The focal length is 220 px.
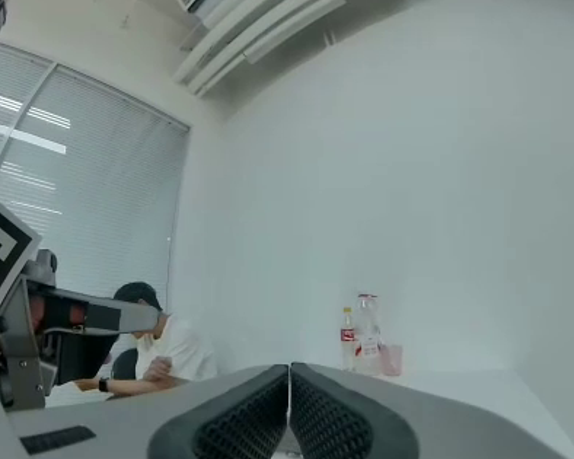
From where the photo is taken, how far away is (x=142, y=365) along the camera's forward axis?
2.706ft

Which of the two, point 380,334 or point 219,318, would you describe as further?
point 219,318

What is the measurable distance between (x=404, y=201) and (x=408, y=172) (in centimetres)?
12.4

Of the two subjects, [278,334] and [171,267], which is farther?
[171,267]

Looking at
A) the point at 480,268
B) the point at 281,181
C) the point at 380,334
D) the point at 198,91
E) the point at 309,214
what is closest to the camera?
the point at 480,268

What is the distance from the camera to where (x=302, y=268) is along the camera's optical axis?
3.219 feet

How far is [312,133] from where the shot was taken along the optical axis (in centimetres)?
116.7

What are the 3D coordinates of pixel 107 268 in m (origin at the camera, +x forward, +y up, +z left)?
(1.019, -0.194, 1.006)

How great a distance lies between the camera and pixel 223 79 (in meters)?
1.986

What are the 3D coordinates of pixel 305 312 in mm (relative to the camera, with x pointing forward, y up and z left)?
(914, -363, -79)

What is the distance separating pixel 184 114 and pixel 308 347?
6.094ft

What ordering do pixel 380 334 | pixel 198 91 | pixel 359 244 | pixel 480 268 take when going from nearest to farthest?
pixel 480 268 < pixel 380 334 < pixel 359 244 < pixel 198 91

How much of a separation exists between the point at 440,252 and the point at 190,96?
207.4cm

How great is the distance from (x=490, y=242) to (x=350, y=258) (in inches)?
20.14

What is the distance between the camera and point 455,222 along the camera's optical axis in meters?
0.651

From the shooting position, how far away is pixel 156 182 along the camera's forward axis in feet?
4.423

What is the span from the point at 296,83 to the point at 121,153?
122.6 cm

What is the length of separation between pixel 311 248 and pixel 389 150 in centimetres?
54.7

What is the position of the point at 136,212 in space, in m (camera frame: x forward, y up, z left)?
(1.215, 0.126, 0.926)

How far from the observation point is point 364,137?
3.147 ft

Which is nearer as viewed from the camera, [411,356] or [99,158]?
[411,356]

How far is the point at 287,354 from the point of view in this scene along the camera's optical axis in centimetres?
90.7

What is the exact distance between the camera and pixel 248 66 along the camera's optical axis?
1933 millimetres
